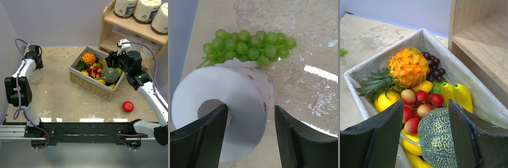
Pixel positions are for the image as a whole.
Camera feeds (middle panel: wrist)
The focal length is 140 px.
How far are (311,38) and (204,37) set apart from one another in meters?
0.19

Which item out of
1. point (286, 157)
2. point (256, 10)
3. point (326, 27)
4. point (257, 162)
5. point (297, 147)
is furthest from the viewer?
point (257, 162)

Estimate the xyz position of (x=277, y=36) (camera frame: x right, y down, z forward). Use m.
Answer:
(0.036, -0.071, 0.204)

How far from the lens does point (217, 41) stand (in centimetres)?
20.5

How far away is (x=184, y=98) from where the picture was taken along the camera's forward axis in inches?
6.01

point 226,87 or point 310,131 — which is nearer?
point 310,131

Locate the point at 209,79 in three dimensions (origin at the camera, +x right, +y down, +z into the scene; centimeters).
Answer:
(-4.5, -0.5, 14.1)

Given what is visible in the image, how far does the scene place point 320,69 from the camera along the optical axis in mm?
219

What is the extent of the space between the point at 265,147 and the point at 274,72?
0.482 feet

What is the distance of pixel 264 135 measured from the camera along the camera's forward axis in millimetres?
258

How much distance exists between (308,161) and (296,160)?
14 mm

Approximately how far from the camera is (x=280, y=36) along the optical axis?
21.0cm

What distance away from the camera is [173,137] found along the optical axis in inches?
2.53

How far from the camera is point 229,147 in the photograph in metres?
0.15

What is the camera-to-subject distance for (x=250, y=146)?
5.52 inches

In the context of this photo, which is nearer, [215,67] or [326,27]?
[215,67]

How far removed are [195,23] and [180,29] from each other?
0.03 m
